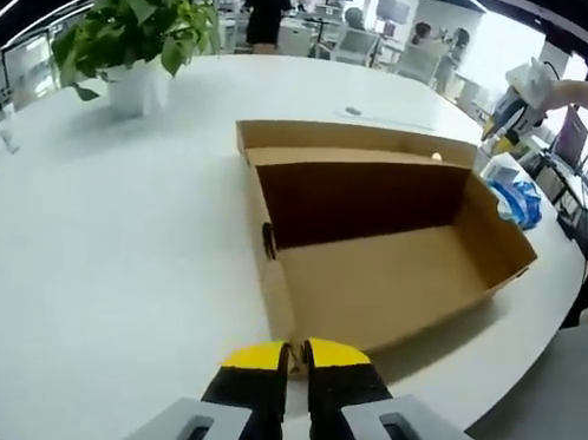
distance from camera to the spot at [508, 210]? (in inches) 12.7
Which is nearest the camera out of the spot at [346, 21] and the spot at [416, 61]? spot at [346, 21]
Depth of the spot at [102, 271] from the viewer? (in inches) 8.0
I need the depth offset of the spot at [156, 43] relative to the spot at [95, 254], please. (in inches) 3.7
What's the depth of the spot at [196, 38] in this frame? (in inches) 15.0
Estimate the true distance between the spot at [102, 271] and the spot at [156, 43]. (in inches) 15.3
